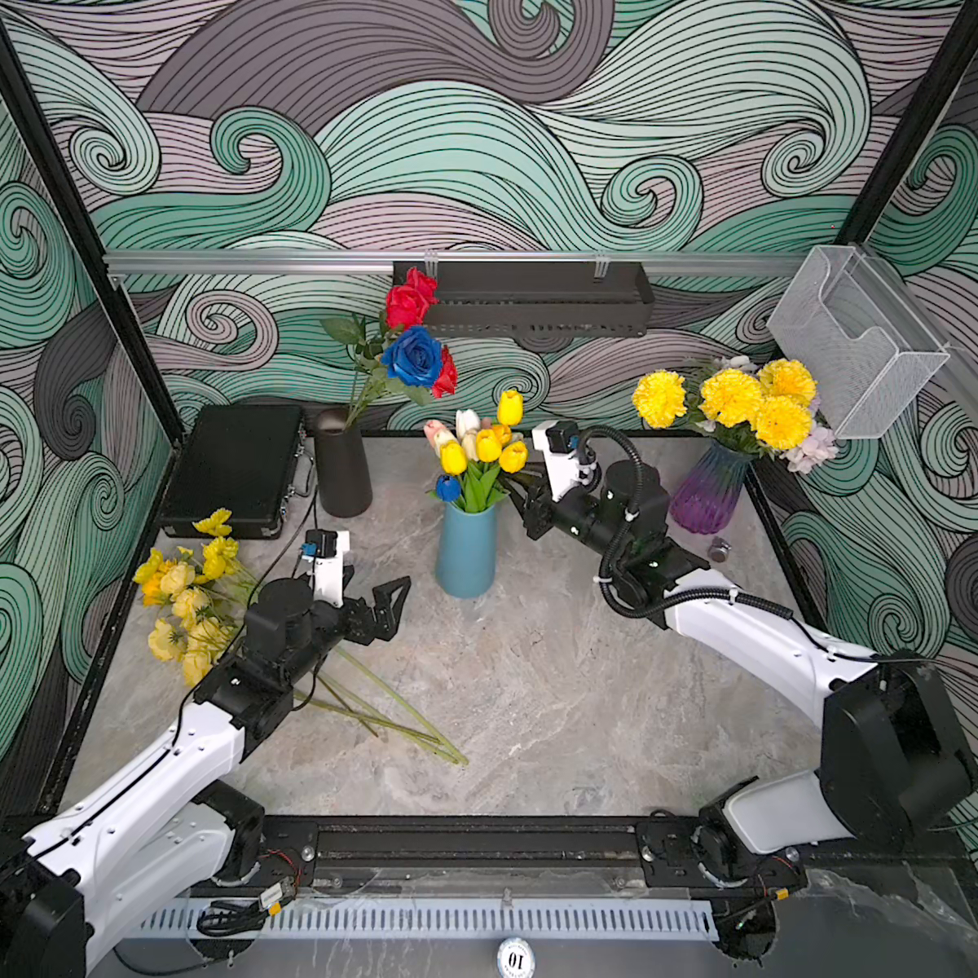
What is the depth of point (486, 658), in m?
0.925
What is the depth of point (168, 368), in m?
1.162
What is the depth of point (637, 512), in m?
0.606
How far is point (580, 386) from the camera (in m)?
1.201
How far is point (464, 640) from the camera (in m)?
0.944
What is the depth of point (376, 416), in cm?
124.7
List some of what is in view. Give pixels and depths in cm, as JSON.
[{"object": "black cylindrical vase", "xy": [340, 446], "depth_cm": 98.0}, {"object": "teal ceramic vase", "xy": [467, 538], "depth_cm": 87.3}, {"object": "blue rose", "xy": [415, 358], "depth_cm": 70.4}]
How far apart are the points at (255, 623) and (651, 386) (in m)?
0.546
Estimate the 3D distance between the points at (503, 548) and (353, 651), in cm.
31.2
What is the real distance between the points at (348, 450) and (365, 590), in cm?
23.9
